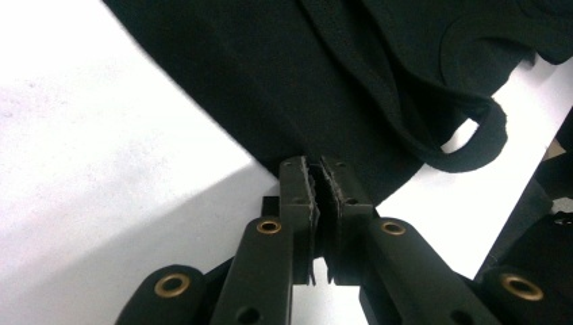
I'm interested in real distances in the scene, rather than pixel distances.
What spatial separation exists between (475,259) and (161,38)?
0.583 ft

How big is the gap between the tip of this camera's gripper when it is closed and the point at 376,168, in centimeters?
3.2

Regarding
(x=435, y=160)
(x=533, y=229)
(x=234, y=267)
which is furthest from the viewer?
(x=533, y=229)

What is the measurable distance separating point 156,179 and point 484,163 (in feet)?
0.382

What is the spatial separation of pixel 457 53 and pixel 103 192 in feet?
0.641

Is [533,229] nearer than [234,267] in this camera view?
No

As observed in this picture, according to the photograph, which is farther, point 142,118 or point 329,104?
point 329,104

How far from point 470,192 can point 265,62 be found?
0.132m

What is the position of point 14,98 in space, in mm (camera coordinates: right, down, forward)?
(-79, -19, 85)

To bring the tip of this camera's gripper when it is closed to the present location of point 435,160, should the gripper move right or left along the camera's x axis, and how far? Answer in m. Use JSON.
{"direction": "right", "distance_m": 0.047}

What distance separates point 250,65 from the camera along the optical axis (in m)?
0.118

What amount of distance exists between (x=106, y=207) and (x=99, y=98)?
1.40 inches

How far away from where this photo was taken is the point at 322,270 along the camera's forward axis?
0.113m

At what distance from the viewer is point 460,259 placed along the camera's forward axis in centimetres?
14.6

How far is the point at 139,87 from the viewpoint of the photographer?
0.100 m

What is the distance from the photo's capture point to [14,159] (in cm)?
8.2

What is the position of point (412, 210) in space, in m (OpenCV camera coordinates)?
(0.061, 0.023, 0.141)

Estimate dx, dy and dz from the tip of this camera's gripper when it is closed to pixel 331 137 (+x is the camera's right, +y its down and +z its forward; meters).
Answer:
(0.009, -0.018, 0.009)

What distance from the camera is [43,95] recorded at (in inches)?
3.46

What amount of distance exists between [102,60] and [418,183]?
0.471 feet

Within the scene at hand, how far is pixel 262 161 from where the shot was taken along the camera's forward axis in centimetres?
11.2

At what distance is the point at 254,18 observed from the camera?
0.405ft

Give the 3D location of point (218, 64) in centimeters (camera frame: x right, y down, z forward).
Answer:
(-2.6, -3.7, 11.2)

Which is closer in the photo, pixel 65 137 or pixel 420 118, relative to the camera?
pixel 65 137

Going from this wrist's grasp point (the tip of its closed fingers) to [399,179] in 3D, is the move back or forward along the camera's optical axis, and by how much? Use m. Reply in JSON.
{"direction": "forward", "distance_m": 0.022}

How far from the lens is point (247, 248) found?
0.202ft

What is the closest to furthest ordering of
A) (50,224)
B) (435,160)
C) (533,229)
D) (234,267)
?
1. (234,267)
2. (50,224)
3. (435,160)
4. (533,229)
